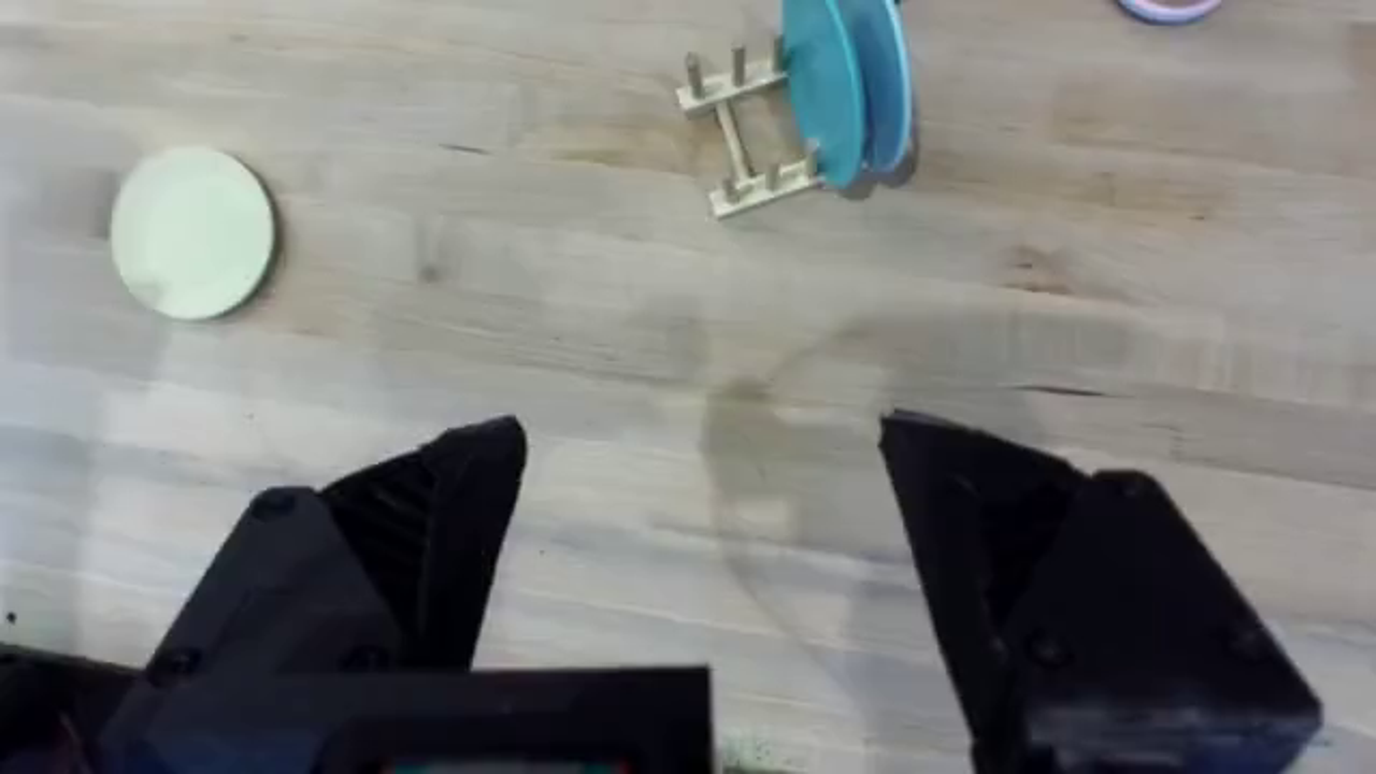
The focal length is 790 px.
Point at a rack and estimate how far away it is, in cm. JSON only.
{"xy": [740, 147], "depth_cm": 48.7}
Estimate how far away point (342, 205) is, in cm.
52.0
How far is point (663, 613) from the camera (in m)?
0.50
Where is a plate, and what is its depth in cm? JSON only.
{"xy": [192, 233], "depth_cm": 52.7}
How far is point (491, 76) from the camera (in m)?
0.51
